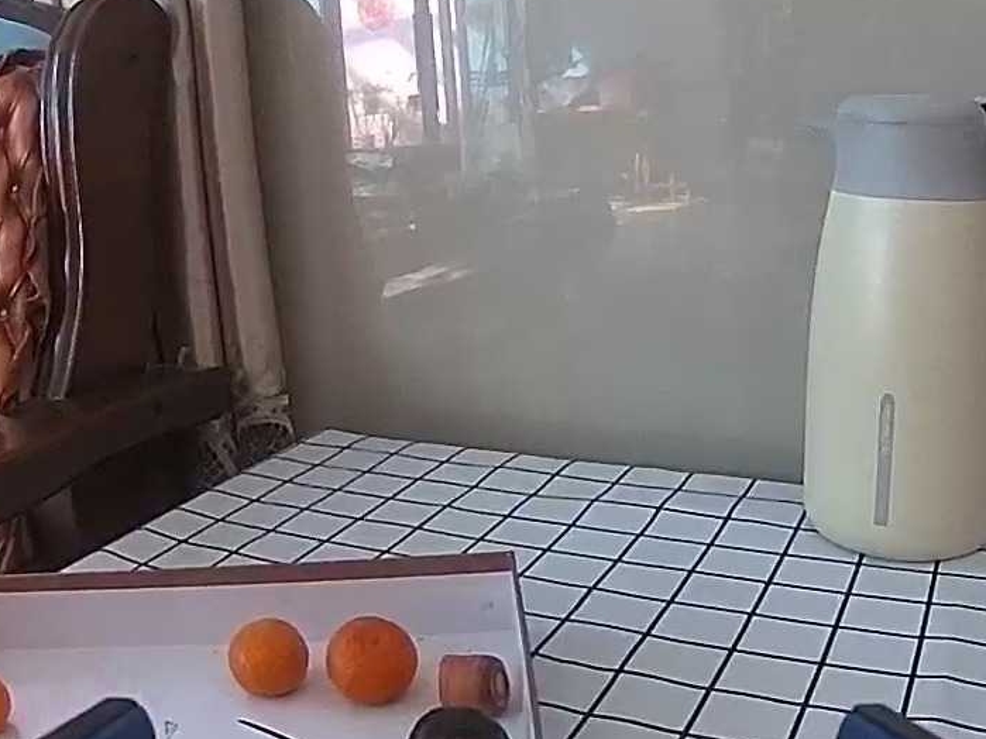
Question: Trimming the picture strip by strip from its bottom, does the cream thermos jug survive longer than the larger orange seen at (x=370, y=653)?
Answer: yes

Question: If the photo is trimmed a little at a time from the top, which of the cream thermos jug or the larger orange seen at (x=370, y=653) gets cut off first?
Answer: the cream thermos jug

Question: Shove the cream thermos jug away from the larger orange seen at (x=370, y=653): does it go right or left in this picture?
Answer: right

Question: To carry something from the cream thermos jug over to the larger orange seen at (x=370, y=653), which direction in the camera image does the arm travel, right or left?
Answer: left

